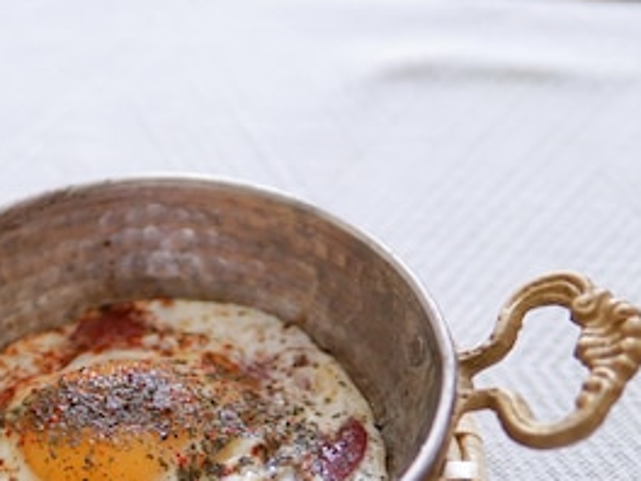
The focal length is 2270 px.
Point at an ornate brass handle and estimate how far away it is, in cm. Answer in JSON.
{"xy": [593, 351], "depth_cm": 55.9}
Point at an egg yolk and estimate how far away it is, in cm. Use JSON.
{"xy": [105, 426], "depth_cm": 59.2}
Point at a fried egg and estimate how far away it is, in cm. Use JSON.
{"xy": [151, 445], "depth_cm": 59.0}
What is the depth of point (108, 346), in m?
0.64
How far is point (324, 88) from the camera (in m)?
0.77
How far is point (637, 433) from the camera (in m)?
0.63
